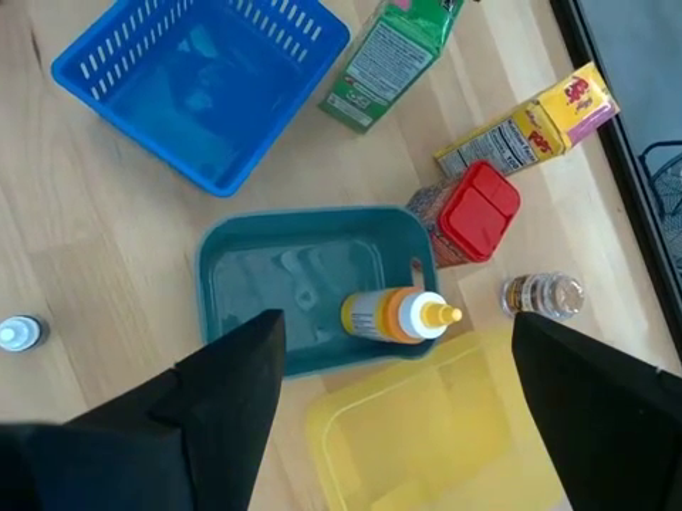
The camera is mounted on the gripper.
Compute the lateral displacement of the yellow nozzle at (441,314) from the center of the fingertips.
right: 1.3 inches

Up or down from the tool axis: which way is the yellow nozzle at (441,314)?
down

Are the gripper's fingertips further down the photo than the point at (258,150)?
yep

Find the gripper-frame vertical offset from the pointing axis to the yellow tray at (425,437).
down: 8.2 inches

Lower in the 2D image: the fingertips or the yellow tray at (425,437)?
the yellow tray at (425,437)

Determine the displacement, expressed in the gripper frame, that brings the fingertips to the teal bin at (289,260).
left: 2.5 inches, down: 2.6 inches and forward: 8.5 inches

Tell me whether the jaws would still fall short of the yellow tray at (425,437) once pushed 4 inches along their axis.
yep

